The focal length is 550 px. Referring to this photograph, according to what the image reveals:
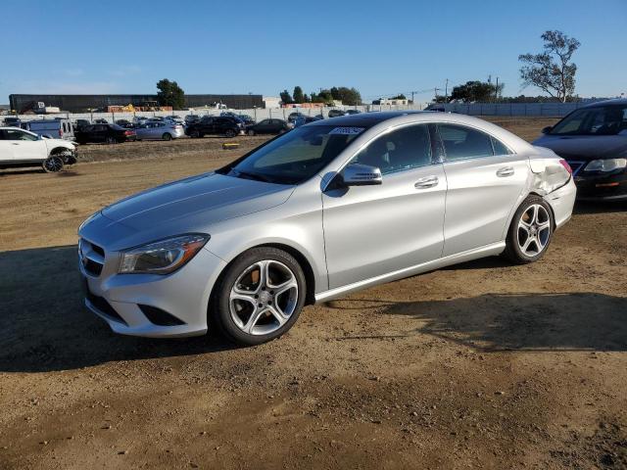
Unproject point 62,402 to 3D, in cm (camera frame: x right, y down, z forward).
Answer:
(-151, 101, 333)

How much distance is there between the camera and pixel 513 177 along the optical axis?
536 cm

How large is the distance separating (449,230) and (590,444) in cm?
238

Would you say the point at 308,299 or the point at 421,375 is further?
the point at 308,299

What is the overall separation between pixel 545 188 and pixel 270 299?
3330 mm

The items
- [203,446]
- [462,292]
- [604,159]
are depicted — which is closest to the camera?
[203,446]

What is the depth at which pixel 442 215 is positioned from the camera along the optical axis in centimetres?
480

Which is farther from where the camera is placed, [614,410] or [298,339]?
[298,339]

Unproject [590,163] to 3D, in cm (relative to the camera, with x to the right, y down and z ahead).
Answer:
(392, -102, 784)

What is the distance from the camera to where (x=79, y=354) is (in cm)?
395

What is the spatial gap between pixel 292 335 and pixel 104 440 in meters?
1.62

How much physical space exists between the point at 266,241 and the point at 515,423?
1916 millimetres

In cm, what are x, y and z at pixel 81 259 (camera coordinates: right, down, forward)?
(-172, 19, 411)

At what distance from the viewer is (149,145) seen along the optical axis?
26.4 m

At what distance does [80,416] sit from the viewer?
10.4 ft

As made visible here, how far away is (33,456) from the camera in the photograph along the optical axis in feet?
9.26

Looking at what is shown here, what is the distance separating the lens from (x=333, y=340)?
13.4 feet

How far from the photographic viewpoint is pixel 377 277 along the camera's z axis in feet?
14.7

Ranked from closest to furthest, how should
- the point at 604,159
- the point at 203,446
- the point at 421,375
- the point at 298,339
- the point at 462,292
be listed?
the point at 203,446 < the point at 421,375 < the point at 298,339 < the point at 462,292 < the point at 604,159

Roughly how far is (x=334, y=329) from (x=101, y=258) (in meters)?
1.78

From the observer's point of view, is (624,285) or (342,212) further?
(624,285)

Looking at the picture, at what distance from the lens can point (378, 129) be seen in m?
4.64

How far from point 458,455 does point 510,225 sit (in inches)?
126
